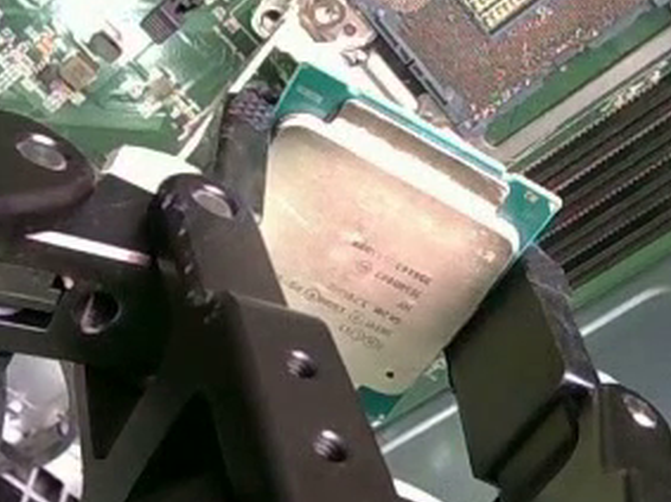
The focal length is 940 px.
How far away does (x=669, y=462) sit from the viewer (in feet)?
0.38

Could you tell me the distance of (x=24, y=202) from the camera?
0.10 metres

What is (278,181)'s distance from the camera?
0.471ft

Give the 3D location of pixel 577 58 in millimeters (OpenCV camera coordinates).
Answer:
(58, -46, 227)

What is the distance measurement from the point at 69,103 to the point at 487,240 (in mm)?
129

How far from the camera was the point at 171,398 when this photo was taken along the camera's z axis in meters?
0.10

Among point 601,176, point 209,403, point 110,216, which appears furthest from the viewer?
point 601,176

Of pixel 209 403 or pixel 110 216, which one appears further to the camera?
pixel 110 216

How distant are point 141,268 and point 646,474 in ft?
0.21

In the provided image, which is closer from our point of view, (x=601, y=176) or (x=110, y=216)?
(x=110, y=216)

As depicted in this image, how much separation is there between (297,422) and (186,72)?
6.32 inches

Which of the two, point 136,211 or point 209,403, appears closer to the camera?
point 209,403

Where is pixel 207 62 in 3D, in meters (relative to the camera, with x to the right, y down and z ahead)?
(-0.031, -0.045, 0.227)

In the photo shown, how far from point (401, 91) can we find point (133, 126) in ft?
0.22

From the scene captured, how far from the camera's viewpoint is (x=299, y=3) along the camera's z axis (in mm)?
214

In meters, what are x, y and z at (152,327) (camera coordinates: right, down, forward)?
(-0.022, 0.009, 0.115)

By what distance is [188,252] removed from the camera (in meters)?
0.11

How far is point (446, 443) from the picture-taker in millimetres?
273

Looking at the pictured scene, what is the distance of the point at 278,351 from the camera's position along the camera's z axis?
0.09 metres

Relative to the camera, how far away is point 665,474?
0.11 meters

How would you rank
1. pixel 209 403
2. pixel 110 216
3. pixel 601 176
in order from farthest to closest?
1. pixel 601 176
2. pixel 110 216
3. pixel 209 403

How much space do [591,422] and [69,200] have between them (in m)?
0.07

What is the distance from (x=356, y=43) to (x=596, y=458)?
131mm
